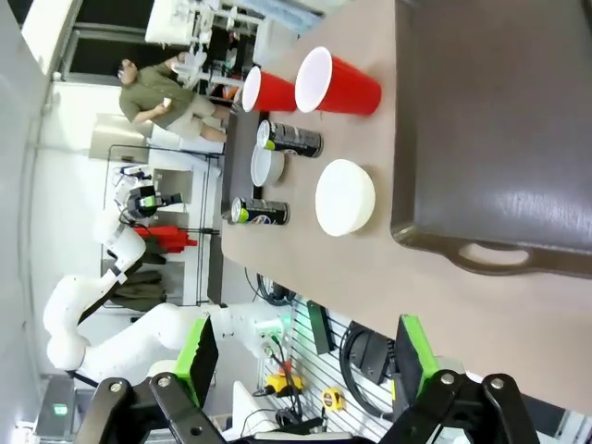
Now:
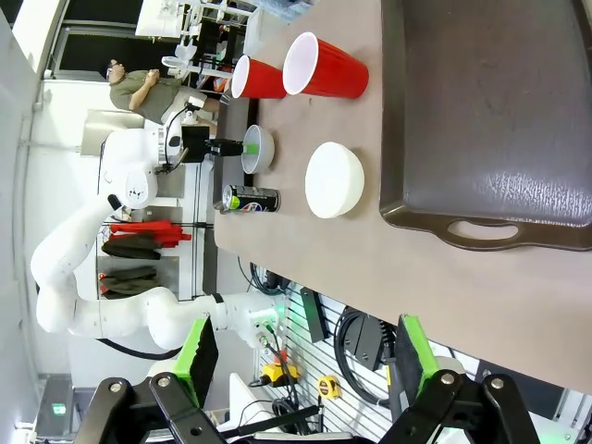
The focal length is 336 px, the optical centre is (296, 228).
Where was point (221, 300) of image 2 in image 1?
[225, 306]
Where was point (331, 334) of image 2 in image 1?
[337, 347]
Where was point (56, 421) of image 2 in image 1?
[57, 421]
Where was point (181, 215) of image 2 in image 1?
[188, 221]
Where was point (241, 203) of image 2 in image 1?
[250, 216]
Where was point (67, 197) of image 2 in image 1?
[73, 200]
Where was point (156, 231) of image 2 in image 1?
[163, 236]
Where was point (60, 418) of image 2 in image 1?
[61, 418]
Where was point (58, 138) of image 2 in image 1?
[66, 140]
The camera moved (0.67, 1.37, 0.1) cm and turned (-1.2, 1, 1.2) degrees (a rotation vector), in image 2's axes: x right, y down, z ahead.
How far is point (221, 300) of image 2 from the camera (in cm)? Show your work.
Match in image 1: (225, 306)
Lens distortion: small
Without the rotation = (225, 306) rotated by (1.2, -1, -1.2) degrees = (221, 300)
Disparity in x = 221 - 221 = 0 px, too small to triangulate
Depth ~ 97.8 cm
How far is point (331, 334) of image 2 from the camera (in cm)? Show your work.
Match in image 1: (337, 347)
Lens distortion: small
Without the rotation = (337, 347) rotated by (1.2, -1, -1.2) degrees = (333, 338)
Disparity in y = 338 - 334 = 4 px, too small to triangulate
Depth ~ 79.1 cm
